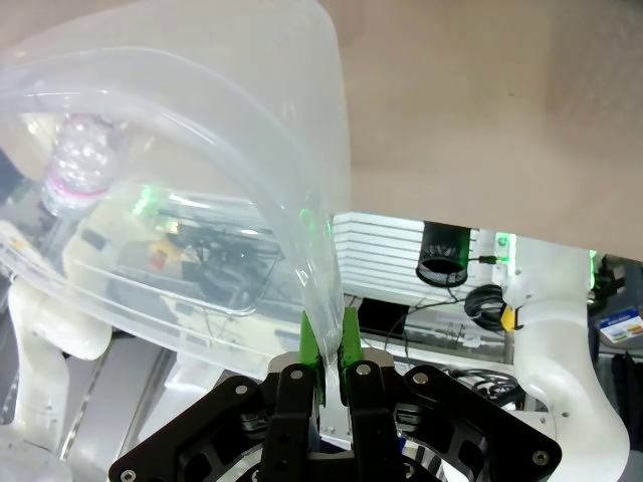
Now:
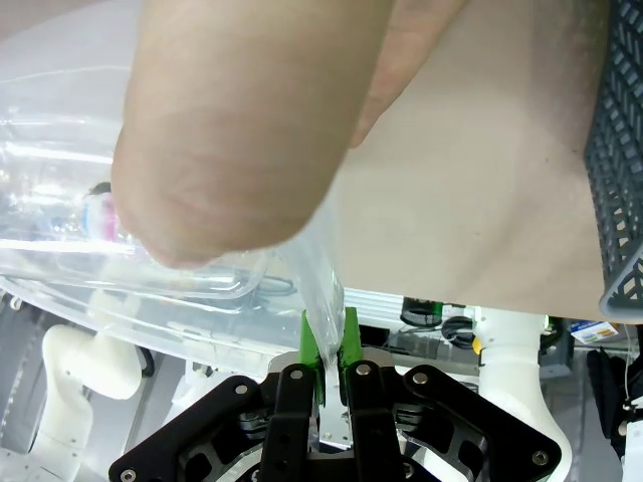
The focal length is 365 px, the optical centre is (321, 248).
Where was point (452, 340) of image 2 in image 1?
[476, 319]
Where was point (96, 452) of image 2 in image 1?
[96, 446]
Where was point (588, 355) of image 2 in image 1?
[613, 360]
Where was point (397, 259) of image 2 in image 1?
[406, 149]
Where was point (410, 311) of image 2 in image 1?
[428, 267]
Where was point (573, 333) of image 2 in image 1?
[604, 329]
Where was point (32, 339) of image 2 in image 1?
hidden
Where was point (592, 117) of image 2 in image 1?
out of view
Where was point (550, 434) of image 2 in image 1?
[605, 415]
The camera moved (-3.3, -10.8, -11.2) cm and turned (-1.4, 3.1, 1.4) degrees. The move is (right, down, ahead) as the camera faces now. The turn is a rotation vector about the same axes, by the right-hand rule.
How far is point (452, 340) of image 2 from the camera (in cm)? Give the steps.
Match in image 1: (476, 319)
Lens distortion: too large to triangulate
Estimated depth ≈ 90.3 cm
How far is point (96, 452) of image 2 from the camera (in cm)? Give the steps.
Match in image 1: (96, 446)
Lens distortion: too large to triangulate
Estimated depth ≈ 248.9 cm
